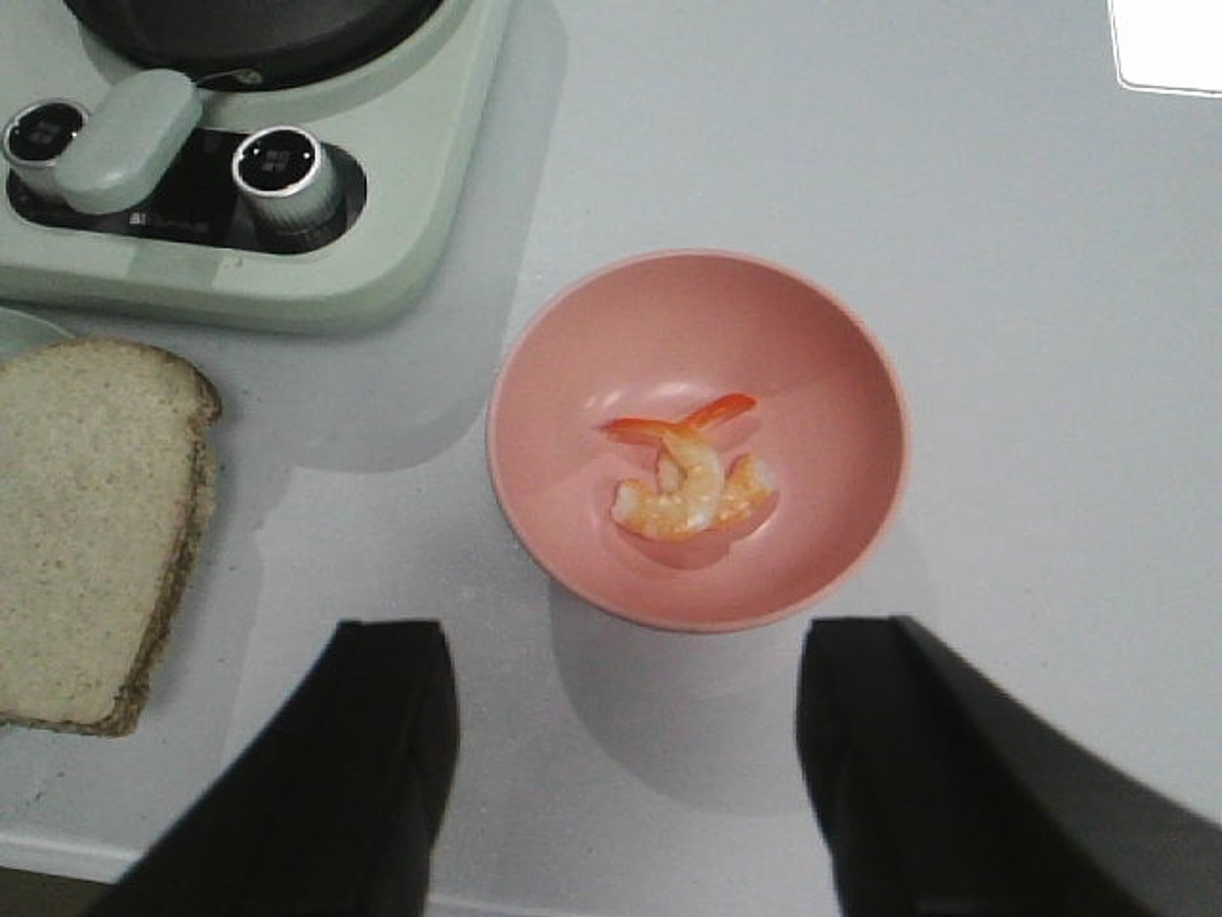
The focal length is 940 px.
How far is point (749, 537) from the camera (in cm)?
33.4
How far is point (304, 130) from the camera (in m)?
0.360
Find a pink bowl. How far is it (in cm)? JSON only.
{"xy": [663, 333], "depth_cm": 34.9}
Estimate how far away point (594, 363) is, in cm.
34.5
